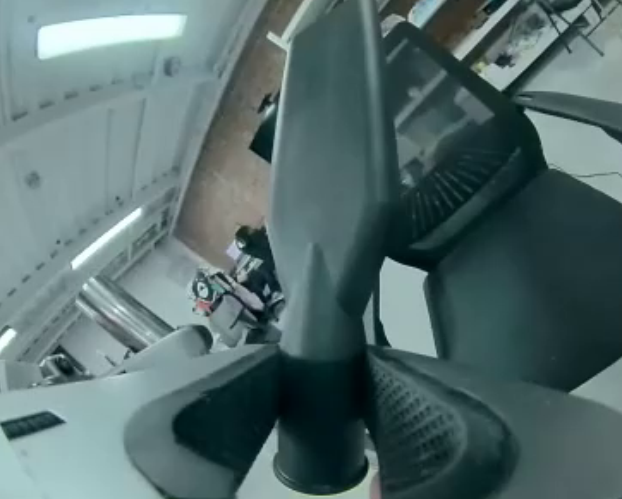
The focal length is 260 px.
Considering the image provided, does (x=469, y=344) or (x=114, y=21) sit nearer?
(x=469, y=344)

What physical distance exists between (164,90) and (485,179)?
3.15 m

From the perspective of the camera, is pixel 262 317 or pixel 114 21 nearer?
pixel 114 21

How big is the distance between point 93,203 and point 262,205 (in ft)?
8.15

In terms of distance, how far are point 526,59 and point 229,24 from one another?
3.38 metres

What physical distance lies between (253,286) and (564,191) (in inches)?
162.12

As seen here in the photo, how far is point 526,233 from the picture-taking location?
478 mm

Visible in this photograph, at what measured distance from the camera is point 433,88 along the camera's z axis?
1.686 ft

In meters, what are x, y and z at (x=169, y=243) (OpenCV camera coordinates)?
(-3.234, -0.091, 5.566)

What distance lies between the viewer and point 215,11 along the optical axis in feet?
7.25

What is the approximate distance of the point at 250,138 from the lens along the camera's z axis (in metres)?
3.48

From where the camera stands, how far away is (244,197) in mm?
4167

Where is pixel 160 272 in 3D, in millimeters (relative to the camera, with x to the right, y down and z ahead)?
(-3222, 544, 5208)

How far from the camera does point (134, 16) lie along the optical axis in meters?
1.21

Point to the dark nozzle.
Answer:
(325, 171)

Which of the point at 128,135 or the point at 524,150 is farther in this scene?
the point at 128,135

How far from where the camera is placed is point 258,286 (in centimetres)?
425.3

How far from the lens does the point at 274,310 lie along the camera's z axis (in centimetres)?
418.1
